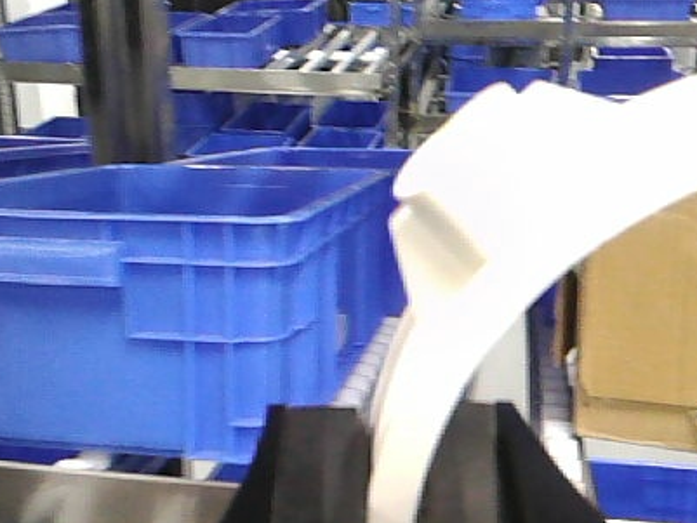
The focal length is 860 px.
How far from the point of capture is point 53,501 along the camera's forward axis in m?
0.53

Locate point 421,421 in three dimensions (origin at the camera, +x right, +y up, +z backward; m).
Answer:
(0.009, -0.019, -0.101)

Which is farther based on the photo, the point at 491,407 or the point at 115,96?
the point at 115,96

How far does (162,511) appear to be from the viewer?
58.4 cm

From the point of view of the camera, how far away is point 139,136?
3.589 feet

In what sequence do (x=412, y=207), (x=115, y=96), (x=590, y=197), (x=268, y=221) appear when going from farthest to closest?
(x=115, y=96), (x=268, y=221), (x=412, y=207), (x=590, y=197)

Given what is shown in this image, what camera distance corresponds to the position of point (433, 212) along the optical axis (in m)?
0.12

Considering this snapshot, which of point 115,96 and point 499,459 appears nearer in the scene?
point 499,459

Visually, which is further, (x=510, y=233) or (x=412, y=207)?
(x=412, y=207)

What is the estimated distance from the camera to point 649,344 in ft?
1.98

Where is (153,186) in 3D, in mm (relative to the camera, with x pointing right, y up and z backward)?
(-226, 87, -998)

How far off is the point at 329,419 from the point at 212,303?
17.66 inches

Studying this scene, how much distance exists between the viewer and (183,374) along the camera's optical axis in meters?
0.56

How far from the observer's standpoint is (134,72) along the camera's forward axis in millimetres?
1066

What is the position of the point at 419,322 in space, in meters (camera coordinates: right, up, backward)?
(0.009, -0.008, -0.106)

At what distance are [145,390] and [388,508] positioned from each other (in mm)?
497

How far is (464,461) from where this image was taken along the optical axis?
0.338 ft

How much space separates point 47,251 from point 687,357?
0.43 m

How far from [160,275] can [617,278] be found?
0.32 m

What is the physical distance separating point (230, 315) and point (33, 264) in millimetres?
124

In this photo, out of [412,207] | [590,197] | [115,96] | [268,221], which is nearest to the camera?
[590,197]

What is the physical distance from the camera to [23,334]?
0.58m

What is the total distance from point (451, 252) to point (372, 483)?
32mm
